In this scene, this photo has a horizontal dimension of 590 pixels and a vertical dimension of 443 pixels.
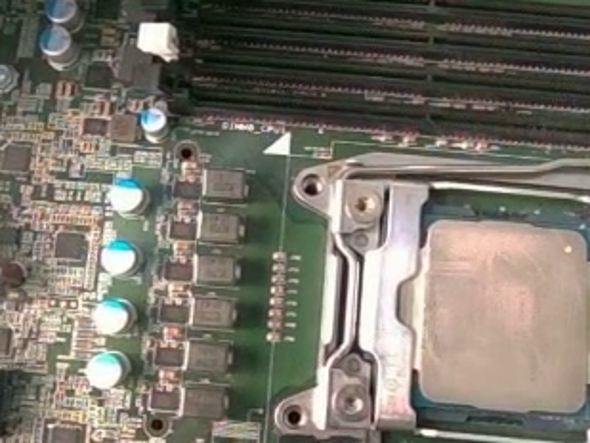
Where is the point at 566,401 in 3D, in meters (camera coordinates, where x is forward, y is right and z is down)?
(0.177, 0.062, 0.041)

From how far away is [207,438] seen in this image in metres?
0.181

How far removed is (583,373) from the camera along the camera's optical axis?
178mm

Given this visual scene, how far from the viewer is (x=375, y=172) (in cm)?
18.8

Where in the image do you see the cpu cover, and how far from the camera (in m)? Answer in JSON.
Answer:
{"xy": [358, 285], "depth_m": 0.182}

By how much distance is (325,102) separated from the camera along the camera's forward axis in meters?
0.192

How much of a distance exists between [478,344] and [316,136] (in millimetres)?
64

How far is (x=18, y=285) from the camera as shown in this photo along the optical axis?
0.183 meters

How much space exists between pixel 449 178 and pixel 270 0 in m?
0.065

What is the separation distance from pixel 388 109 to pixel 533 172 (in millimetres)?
39

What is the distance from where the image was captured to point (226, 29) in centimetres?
19.2

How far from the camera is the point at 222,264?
0.594 ft

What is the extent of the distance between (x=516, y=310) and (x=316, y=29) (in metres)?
0.085

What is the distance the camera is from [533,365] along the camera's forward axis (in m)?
0.178

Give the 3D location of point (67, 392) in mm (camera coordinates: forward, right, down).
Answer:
(181, -54, 41)
